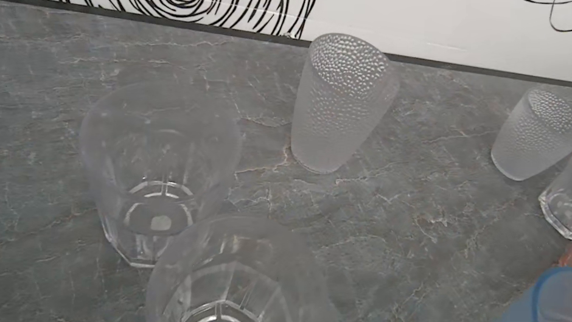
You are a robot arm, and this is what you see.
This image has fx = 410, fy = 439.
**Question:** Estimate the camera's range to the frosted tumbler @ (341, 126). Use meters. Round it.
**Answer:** Somewhere near 0.32 meters.

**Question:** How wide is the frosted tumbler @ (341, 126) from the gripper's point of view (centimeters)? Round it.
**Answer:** 7 centimeters, roughly.

